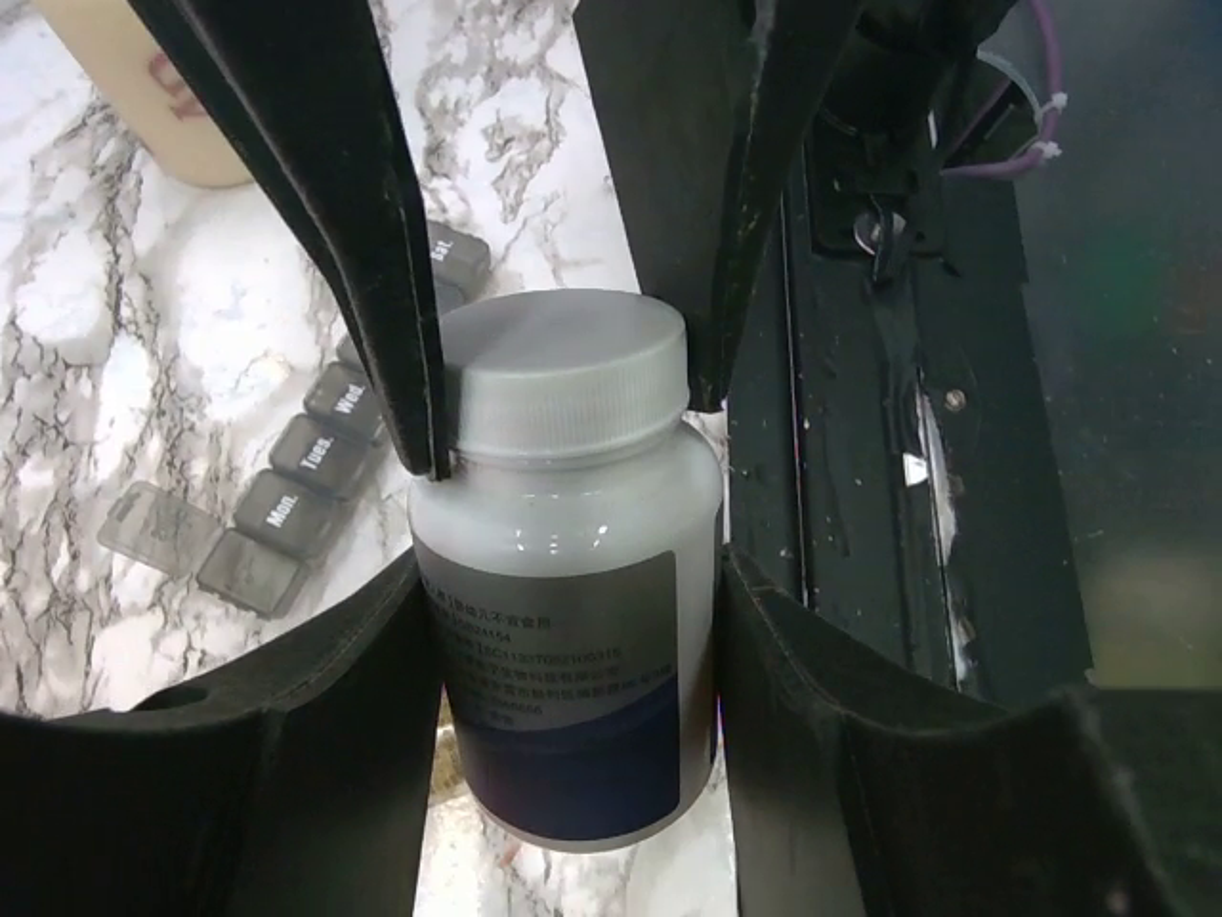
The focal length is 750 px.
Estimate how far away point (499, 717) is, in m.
0.114
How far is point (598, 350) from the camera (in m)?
0.097
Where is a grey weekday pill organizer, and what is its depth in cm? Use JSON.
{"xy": [287, 501], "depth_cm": 31.8}
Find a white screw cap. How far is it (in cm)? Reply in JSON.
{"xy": [569, 371], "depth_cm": 9.2}
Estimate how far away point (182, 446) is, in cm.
34.8
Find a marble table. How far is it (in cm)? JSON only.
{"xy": [115, 344], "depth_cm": 36.3}
